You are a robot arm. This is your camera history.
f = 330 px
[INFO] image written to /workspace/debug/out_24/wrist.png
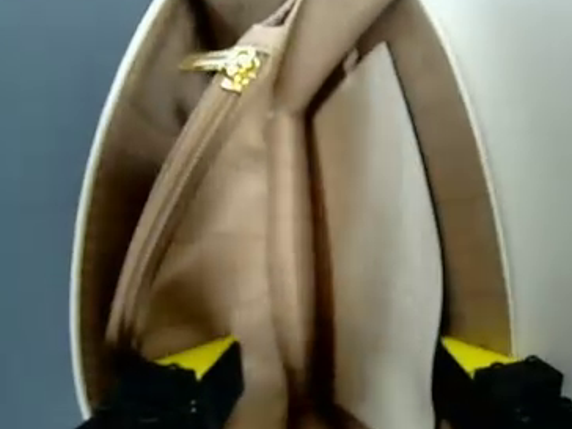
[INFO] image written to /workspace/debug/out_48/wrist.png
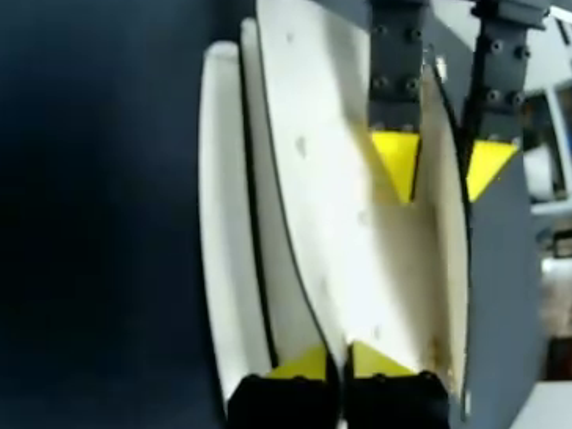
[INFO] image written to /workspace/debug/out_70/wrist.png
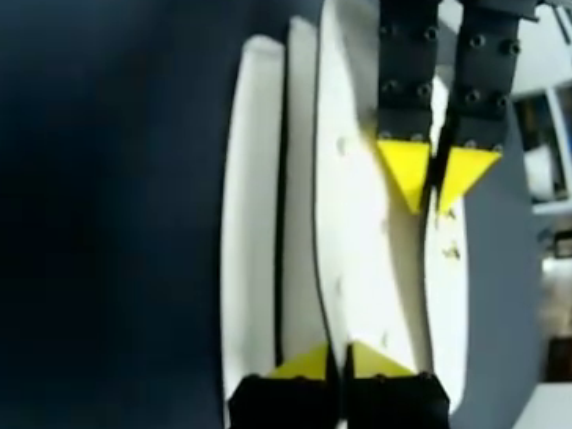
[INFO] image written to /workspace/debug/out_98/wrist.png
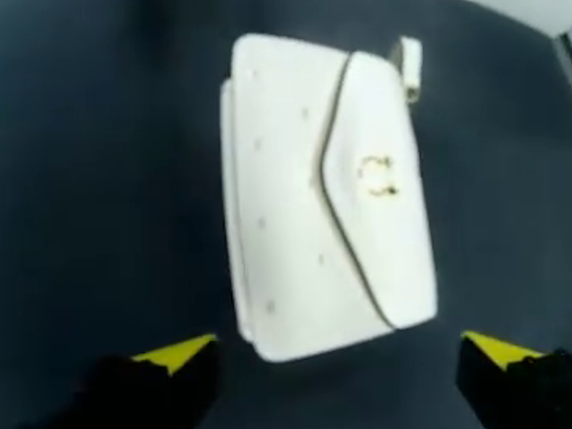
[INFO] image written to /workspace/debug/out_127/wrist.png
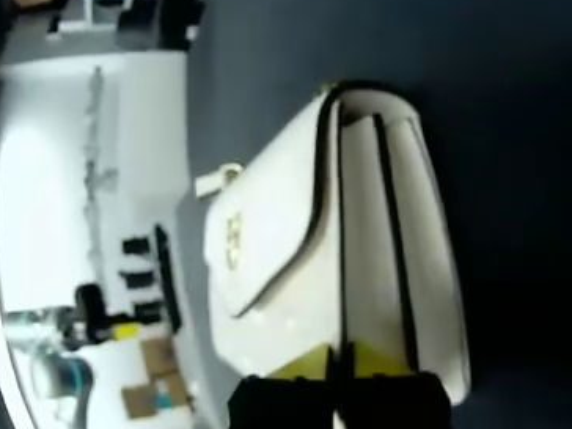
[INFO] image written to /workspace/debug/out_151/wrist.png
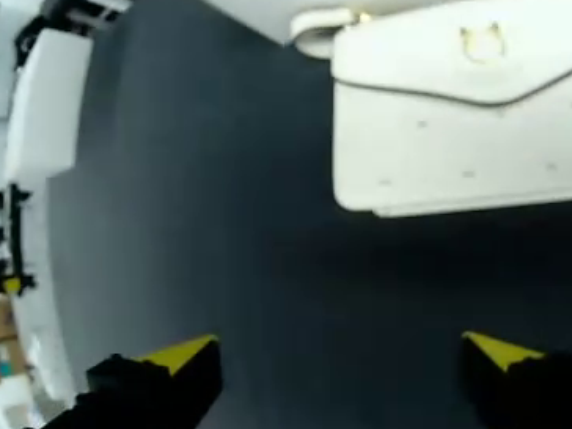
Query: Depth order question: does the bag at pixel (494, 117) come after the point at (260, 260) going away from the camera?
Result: No.
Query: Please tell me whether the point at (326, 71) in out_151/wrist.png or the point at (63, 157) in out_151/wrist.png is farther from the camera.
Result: The point at (63, 157) in out_151/wrist.png.
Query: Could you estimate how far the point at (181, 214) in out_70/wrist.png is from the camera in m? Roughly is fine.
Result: ~0.13m.
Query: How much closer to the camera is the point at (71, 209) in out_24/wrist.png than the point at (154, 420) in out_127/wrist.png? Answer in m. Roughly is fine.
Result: 2.34m.
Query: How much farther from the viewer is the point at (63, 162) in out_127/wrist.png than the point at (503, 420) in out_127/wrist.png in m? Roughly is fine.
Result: ~2.34m.
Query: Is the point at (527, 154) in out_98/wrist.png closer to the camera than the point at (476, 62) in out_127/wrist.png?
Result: No.
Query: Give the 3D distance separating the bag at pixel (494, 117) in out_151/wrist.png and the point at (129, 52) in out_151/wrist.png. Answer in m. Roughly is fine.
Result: ~0.58m.
